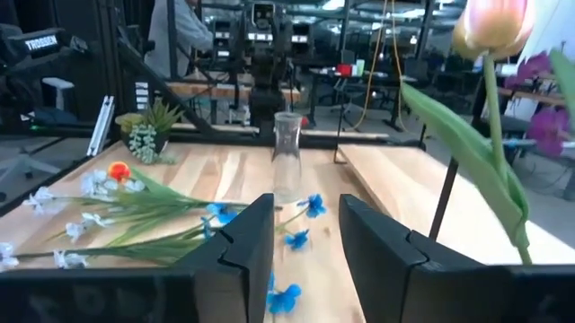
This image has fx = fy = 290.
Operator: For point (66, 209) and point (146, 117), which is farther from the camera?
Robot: point (146, 117)
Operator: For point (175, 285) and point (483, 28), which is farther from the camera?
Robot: point (483, 28)
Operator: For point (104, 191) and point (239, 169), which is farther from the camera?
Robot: point (239, 169)
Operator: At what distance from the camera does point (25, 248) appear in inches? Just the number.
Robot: 13.3
